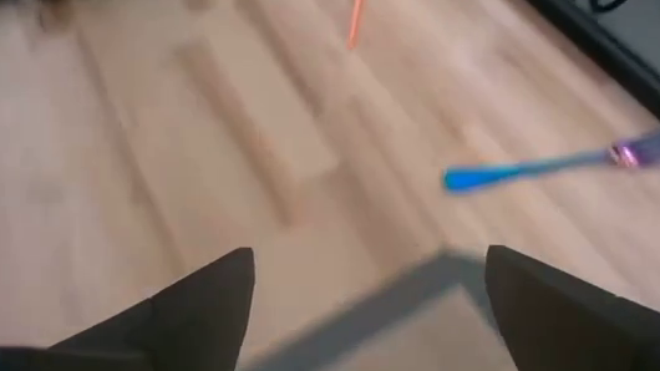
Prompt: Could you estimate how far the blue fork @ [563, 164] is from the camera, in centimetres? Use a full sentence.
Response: From the lens, the blue fork @ [563, 164] is about 30.9 centimetres away.

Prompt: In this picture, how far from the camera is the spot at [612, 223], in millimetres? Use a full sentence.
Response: Seen from the camera, the spot at [612, 223] lies at a depth of 288 millimetres.

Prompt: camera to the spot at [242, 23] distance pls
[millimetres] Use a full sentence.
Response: The camera is separated from the spot at [242, 23] by 374 millimetres.

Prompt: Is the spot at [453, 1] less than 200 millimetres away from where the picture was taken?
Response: Nope

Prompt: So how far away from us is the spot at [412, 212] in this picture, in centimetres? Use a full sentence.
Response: Along the camera's viewing axis, the spot at [412, 212] is 28.8 centimetres out.

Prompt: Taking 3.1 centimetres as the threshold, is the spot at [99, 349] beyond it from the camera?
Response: Yep

